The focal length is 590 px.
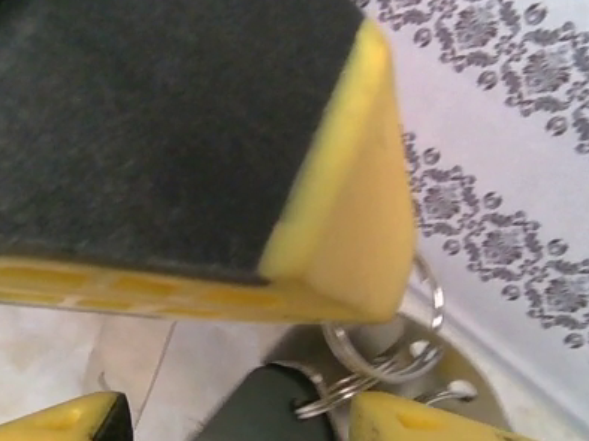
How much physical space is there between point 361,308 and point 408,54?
441 millimetres

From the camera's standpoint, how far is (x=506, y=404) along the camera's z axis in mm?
476

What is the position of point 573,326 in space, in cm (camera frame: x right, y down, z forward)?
(22.3, 8.5, 49.7)

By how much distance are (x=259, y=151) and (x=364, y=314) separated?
2.9 centimetres

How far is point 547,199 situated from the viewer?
1.544 ft

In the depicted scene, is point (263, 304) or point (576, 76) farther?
point (576, 76)

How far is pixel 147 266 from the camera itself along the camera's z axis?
0.162 feet

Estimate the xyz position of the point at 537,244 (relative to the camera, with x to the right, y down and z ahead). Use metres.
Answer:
(0.192, 0.019, 0.487)

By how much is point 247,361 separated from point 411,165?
0.228 meters

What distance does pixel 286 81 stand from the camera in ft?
0.202

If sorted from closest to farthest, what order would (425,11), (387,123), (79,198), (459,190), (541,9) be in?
1. (79,198)
2. (387,123)
3. (541,9)
4. (425,11)
5. (459,190)

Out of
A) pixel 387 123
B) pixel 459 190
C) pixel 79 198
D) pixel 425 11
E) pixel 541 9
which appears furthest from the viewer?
pixel 459 190

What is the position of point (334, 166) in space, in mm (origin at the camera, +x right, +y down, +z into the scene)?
(4, -6, 62)

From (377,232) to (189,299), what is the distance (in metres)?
0.024

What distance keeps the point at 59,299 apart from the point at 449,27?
0.449 metres

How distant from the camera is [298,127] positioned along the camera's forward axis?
0.062 meters

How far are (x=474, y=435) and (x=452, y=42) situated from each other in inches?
16.93

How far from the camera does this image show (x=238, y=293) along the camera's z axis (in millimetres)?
59

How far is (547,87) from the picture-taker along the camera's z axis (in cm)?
44.2

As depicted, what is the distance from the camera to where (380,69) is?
0.226ft

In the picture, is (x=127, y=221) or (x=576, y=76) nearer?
(x=127, y=221)

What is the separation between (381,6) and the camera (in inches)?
18.83

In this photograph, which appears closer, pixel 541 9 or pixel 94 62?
pixel 94 62
